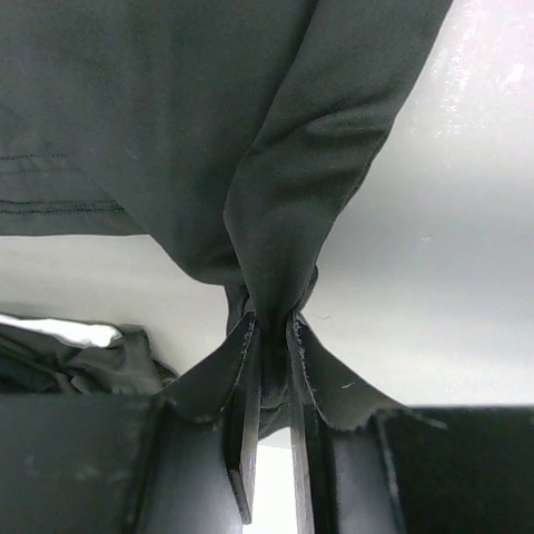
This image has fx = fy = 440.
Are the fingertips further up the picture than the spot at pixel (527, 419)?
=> Yes.
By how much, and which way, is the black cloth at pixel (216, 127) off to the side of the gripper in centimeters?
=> Left 2.0cm.
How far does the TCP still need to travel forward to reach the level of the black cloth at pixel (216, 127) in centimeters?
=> 5.1cm.
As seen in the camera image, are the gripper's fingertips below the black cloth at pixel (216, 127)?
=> Yes.
